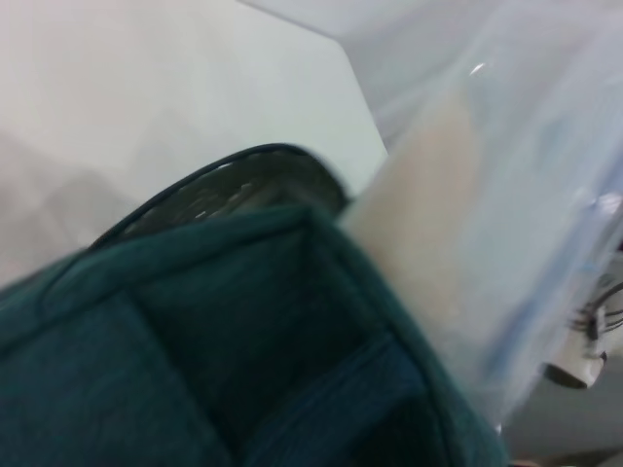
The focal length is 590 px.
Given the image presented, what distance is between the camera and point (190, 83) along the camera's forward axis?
50.3 cm

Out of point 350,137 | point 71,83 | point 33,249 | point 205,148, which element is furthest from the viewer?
point 350,137

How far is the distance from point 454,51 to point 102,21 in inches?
28.35

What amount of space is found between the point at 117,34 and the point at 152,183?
121mm

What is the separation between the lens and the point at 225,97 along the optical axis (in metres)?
0.54

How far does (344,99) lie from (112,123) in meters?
0.45

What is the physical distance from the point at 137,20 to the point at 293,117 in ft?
0.71

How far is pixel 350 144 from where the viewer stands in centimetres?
76.1

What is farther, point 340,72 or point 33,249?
point 340,72

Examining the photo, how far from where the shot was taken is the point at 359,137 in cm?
79.8

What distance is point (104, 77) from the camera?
0.41 meters

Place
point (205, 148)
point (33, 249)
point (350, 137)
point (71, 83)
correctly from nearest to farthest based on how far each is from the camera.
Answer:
point (33, 249) < point (71, 83) < point (205, 148) < point (350, 137)

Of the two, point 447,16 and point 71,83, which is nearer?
point 71,83

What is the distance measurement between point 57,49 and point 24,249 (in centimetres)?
14.9

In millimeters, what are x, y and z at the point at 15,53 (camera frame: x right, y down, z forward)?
(-173, -110, 357)

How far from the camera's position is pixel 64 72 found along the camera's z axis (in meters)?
0.39

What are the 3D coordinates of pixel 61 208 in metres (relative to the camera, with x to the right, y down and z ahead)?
(-0.139, -0.016, 0.342)

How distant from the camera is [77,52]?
0.40 meters

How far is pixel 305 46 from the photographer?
75.1cm

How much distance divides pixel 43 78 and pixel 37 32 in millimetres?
34

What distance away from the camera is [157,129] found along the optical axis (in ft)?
1.45

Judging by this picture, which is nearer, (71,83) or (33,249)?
(33,249)

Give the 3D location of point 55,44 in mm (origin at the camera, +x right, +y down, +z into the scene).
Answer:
(-161, -125, 388)
